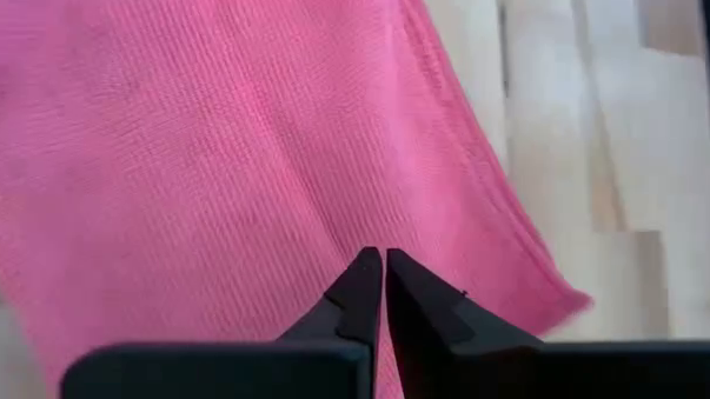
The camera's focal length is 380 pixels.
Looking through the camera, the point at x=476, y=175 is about 152 mm away.
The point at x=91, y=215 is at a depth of 106 mm.
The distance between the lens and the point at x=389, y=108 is 142 mm.
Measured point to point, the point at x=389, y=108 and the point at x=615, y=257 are 126 mm apart.
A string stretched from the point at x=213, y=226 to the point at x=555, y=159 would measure 143 mm.
